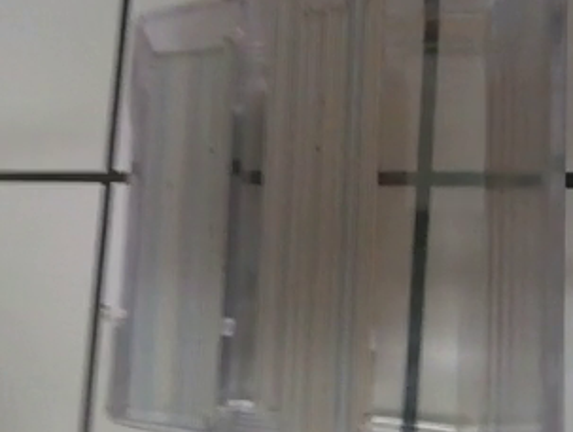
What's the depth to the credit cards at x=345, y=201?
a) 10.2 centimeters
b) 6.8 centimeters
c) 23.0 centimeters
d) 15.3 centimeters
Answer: d
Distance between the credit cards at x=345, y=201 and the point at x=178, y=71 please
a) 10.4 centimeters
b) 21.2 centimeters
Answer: a
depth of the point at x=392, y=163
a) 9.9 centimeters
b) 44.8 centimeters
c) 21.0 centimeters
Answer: c
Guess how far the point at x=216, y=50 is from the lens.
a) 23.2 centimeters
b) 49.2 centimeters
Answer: a
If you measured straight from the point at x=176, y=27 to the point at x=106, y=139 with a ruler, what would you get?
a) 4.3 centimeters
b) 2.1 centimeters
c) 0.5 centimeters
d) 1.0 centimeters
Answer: a
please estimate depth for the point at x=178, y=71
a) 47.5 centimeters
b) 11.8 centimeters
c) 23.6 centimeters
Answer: c
